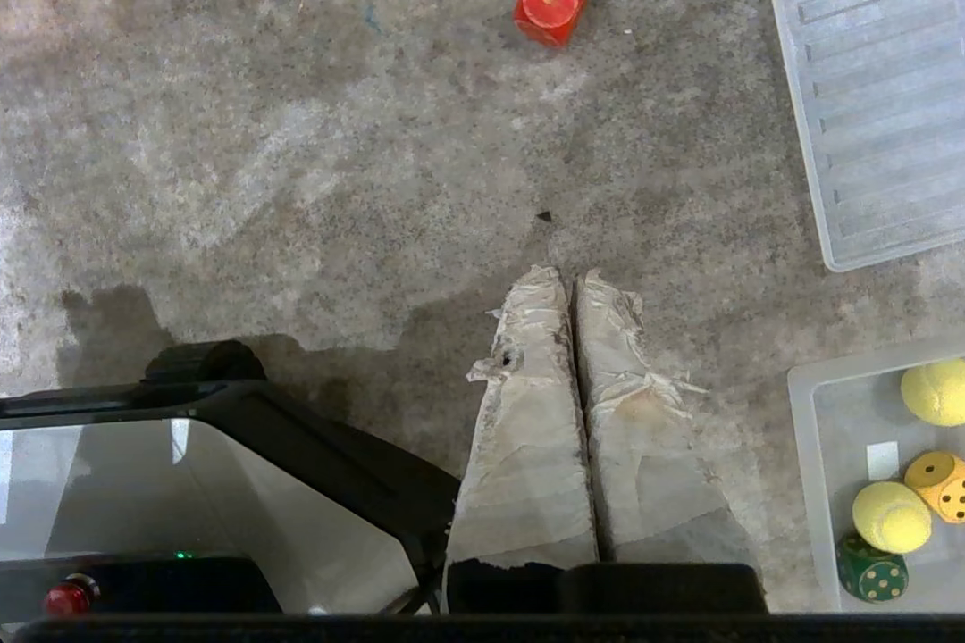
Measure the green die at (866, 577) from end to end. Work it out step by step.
Real span ≈ 5.2 cm
Edges: (857, 597), (880, 550)
Apparent span = sqrt((880 - 857)^2 + (597 - 550)^2) = 52 px
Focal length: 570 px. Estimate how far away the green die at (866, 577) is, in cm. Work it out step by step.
Distance from the camera = focal length * real span / apparent span = 570 * 5.2 / 52 = 57.0 cm
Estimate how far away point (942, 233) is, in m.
0.529
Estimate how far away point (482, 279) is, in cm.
56.8
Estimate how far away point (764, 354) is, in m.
0.564
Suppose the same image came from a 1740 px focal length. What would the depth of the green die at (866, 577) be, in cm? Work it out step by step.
Distance from the camera = focal length * real span / apparent span = 1740 * 5.2 / 52 = 174.0 cm
